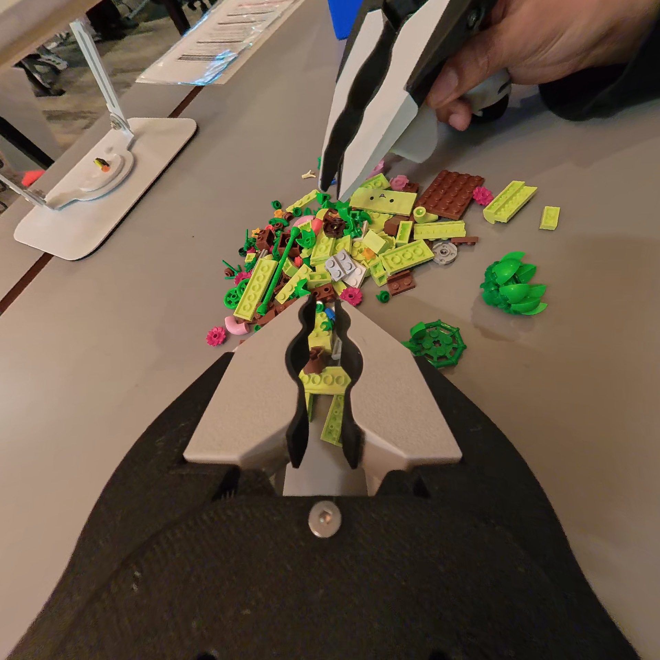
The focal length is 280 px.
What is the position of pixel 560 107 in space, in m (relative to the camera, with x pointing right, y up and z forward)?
(0.175, 0.169, 0.210)

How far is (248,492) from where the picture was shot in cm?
5.7

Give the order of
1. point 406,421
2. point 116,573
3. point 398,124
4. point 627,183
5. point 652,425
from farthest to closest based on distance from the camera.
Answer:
point 627,183
point 398,124
point 652,425
point 406,421
point 116,573

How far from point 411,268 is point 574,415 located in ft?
0.385

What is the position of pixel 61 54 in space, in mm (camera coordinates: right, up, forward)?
(-3301, 3381, 3398)

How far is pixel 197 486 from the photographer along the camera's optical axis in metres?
0.059

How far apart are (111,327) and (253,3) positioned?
2.019 feet

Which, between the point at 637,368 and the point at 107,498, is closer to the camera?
the point at 107,498

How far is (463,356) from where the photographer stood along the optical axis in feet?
0.514

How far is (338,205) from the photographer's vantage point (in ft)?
0.721

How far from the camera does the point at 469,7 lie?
0.124 meters

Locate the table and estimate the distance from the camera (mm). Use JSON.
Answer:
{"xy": [107, 393], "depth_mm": 206}

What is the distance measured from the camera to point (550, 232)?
6.89 inches

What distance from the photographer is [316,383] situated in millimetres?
162

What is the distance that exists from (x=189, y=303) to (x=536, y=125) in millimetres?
306

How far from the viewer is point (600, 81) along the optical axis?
195 mm

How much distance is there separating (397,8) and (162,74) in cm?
47.8

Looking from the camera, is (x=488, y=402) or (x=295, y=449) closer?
(x=295, y=449)
